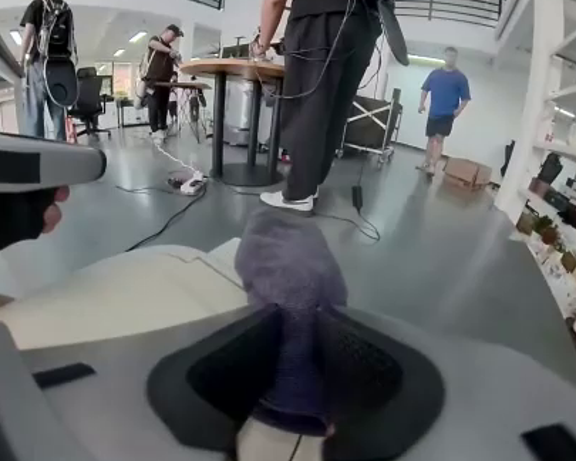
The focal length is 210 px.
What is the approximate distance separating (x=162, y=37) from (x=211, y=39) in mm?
2568

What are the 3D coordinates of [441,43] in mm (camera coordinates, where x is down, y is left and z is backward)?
(-3429, -2937, -2550)

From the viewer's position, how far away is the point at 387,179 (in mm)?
1956

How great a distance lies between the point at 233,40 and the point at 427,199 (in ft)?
15.89

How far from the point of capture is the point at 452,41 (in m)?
2.41

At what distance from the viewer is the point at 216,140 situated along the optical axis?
1366mm

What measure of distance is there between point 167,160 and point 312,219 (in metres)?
1.51

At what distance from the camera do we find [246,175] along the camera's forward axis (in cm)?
157.9

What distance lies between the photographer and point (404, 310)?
657 mm

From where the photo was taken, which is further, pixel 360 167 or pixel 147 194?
pixel 360 167

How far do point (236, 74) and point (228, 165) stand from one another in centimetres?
76.9

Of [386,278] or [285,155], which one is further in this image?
[285,155]

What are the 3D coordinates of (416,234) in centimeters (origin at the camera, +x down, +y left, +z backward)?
(3.6, -71.1, -109.1)

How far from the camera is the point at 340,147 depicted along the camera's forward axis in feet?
7.98

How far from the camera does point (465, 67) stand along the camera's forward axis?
3.05 m

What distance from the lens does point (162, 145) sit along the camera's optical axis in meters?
2.22

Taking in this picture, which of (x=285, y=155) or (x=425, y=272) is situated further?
(x=285, y=155)
